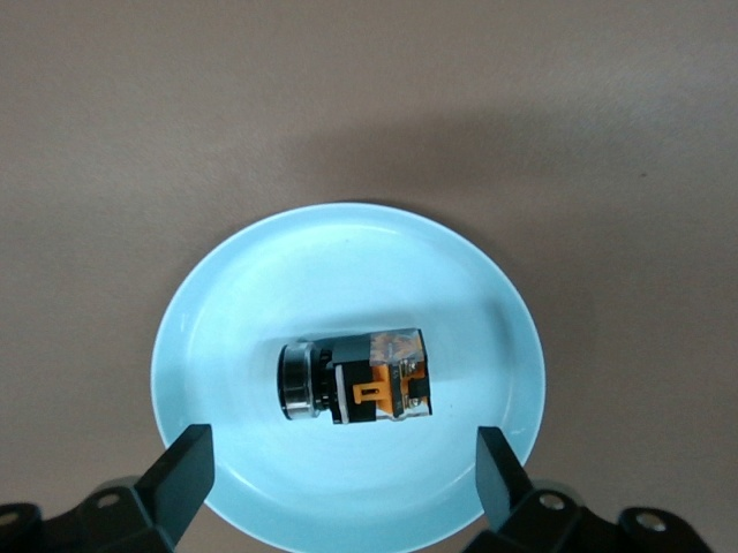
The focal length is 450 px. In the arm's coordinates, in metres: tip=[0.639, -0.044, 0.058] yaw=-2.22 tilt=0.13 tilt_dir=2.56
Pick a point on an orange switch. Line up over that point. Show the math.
Orange switch: pixel (359, 377)
Going straight down, the gripper lands at: (347, 413)
Error right in the image ≈ 0.005 m
Error up in the image ≈ 0.015 m
Image right, in the arm's axes = (cos(yaw), sin(yaw)) = (cos(-2.22), sin(-2.22)) = (-0.605, -0.797)
Image up, in the arm's axes = (-sin(yaw), cos(yaw)) = (0.797, -0.605)
Move = error right × image right + error up × image up = 0.005 × (-0.605, -0.797) + 0.015 × (0.797, -0.605) = (0.009, -0.013) m
Target = tip + move = (0.639, -0.044) + (0.009, -0.013) = (0.648, -0.057) m
Distance to move = √(0.009² + (-0.013)²) = 0.016 m
Lined up already (within 0.02 m)? 0.016 < 0.02, so yes
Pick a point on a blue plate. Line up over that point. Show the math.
Blue plate: pixel (231, 300)
Going straight down, the gripper lands at: (347, 413)
Error right in the image ≈ -0.055 m
Error up in the image ≈ 0.043 m
Image right, in the arm's axes = (cos(yaw), sin(yaw)) = (cos(-2.22), sin(-2.22)) = (-0.605, -0.797)
Image up, in the arm's axes = (-sin(yaw), cos(yaw)) = (0.797, -0.605)
Move = error right × image right + error up × image up = -0.055 × (-0.605, -0.797) + 0.043 × (0.797, -0.605) = (0.068, 0.018) m
Target = tip + move = (0.639, -0.044) + (0.068, 0.018) = (0.707, -0.026) m
Distance to move = √(0.068² + 0.018²) = 0.070 m
Lined up already (within 0.02 m)? 0.070 ≥ 0.02, so no
